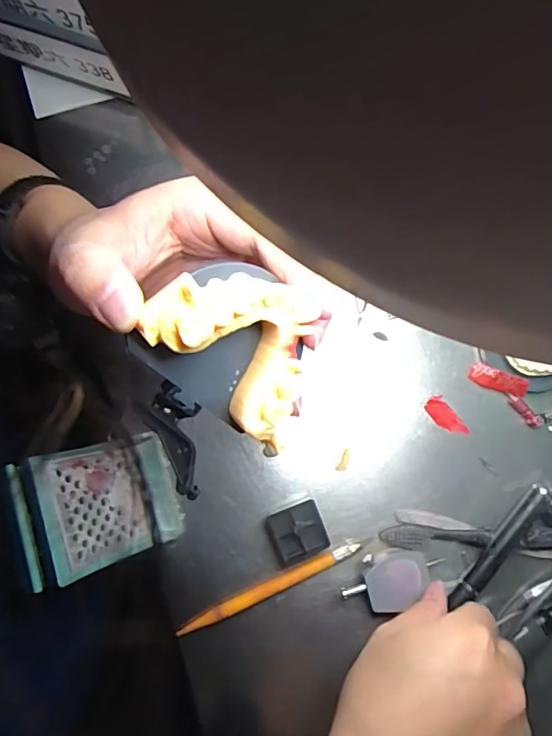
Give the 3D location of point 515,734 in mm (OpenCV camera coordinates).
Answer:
(109, 167, 227)

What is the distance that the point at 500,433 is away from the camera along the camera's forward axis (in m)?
0.368

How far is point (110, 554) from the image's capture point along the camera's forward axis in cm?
30.8

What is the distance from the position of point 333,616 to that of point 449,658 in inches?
4.82

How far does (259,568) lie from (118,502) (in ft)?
0.348

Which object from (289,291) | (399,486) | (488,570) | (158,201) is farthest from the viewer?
(399,486)

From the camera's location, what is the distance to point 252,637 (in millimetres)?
337

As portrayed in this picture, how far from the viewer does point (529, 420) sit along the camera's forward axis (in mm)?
363

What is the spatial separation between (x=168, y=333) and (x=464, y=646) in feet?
0.655

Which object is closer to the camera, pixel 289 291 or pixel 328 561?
pixel 289 291

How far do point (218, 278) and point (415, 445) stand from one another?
0.764 ft

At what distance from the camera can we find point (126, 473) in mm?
339

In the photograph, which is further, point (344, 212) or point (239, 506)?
point (239, 506)

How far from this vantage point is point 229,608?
1.081ft

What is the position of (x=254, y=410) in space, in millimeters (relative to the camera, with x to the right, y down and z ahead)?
(-9, 17, 200)

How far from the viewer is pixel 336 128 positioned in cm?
7.9

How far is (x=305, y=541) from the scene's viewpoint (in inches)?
13.18

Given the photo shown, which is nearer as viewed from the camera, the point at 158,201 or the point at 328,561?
the point at 158,201

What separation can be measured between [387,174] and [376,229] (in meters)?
0.012

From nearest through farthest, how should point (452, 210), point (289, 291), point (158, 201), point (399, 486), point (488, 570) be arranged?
point (452, 210), point (289, 291), point (158, 201), point (488, 570), point (399, 486)

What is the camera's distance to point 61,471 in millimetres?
300

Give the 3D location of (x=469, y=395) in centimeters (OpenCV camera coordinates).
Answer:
(14.3, 2.1, 36.9)

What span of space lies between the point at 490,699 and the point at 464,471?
161 millimetres
